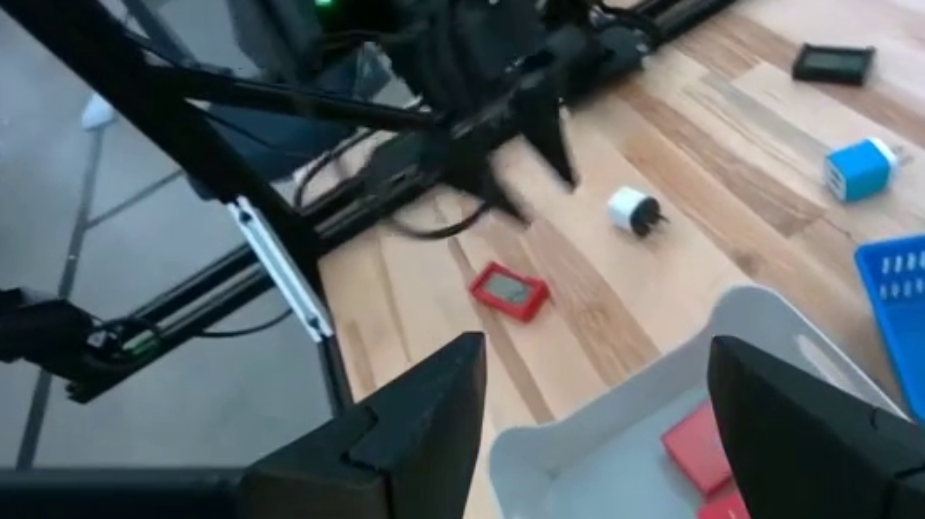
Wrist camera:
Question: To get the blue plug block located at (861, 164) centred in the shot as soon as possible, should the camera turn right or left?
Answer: right

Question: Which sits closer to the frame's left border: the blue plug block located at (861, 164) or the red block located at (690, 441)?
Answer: the red block

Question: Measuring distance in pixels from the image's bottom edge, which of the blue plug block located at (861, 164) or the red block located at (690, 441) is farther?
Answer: the blue plug block

